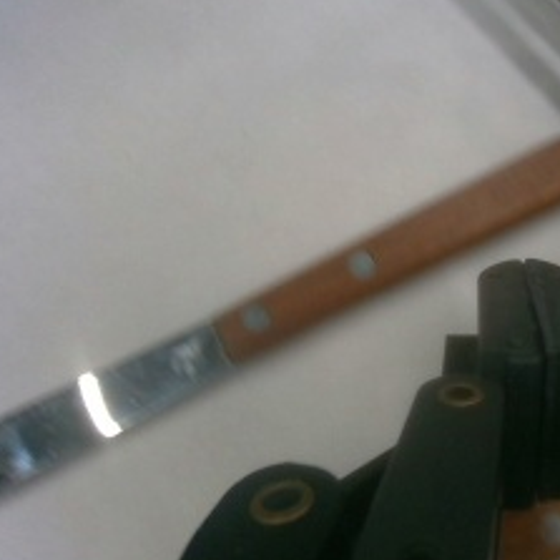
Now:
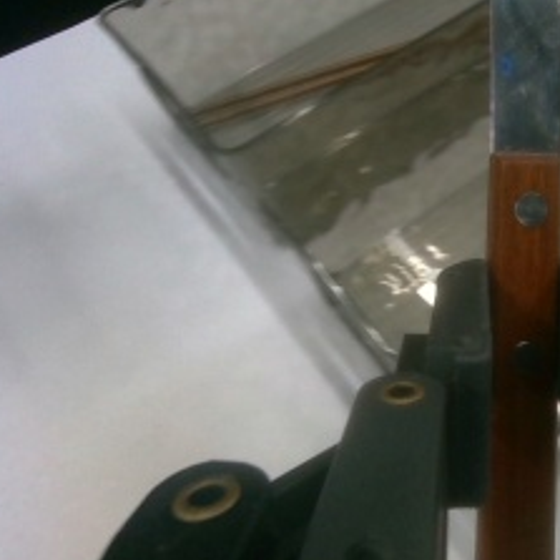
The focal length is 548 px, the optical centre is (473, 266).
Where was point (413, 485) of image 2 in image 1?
on the gripper
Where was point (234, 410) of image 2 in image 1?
[374, 116]
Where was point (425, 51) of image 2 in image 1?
out of view
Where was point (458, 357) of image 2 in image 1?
on the gripper
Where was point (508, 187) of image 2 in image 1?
moved
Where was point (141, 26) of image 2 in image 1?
out of view
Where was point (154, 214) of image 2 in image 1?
out of view
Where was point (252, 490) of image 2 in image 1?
on the gripper
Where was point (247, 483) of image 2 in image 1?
on the gripper
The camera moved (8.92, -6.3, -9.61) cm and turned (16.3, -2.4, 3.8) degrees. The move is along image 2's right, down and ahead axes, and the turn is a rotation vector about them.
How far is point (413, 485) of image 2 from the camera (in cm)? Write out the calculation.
Same point in image 1: it moves with the camera, so can't triangulate
Estimated depth ≈ 5.2 cm
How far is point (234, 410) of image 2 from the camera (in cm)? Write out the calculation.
Same point in image 1: (374, 116)
Lens distortion: small
Without the rotation = (374, 116) rotated by (-16.3, 2.4, -3.8) degrees = (396, 282)
Disparity in x = 396 - 234 = 162 px
Pixels from centre = 396 - 473 = -77 px
Depth = (focal length · move right - pixels from centre · move ahead) / disparity = (548 · 8.92 - (-77) · (-9.61)) / 162 = (4888.16 - 739.97) / 162 = 4148.19 / 162 = 25.6 cm
